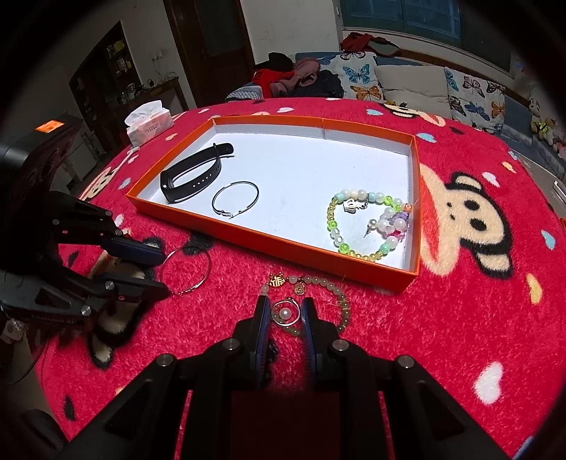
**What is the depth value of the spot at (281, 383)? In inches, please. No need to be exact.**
Approximately 4 in.

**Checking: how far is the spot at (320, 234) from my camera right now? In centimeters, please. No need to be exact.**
That's 17 cm.

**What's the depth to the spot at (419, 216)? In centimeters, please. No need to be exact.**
Approximately 14 cm.

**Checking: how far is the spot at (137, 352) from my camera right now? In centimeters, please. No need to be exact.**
13 cm or so.

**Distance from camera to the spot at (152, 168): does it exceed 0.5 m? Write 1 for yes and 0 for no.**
0

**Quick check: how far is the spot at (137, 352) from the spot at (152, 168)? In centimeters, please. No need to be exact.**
Just about 22 cm.

